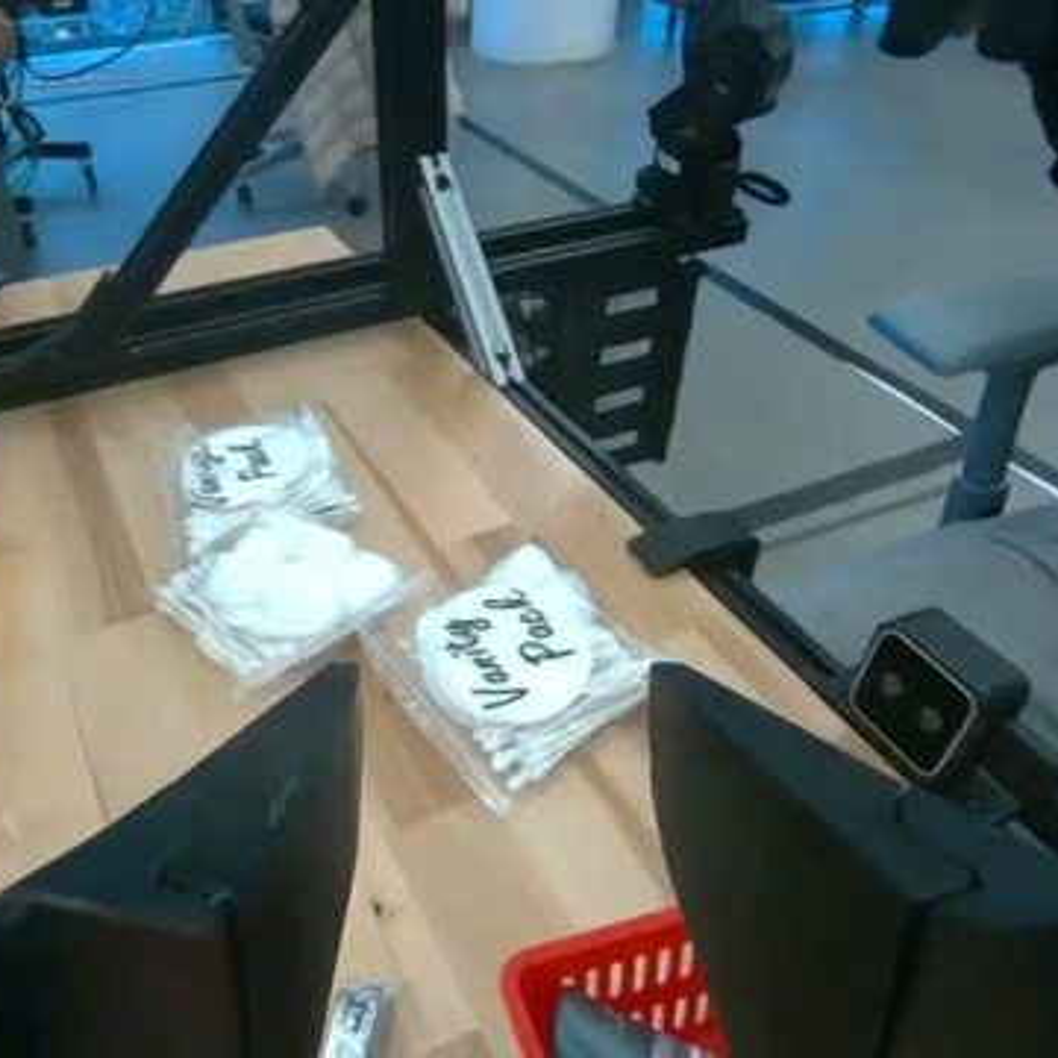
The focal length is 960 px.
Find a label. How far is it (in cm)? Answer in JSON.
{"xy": [506, 659], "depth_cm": 37.2}
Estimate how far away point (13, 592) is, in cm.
44.5
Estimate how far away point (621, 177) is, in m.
2.999
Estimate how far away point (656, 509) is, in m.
0.486
